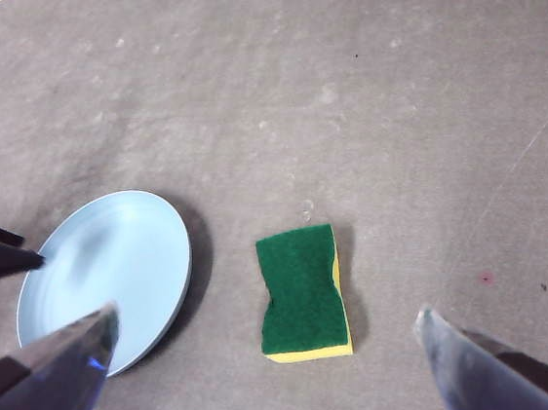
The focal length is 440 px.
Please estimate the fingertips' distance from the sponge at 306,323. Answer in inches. approximately 7.9 inches
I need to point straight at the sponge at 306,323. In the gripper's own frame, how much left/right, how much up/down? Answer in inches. right by 1.0 inches; down by 4.3 inches
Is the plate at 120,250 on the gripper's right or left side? left
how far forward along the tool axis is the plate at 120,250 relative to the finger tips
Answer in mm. approximately 300 millimetres
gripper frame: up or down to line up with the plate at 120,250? down
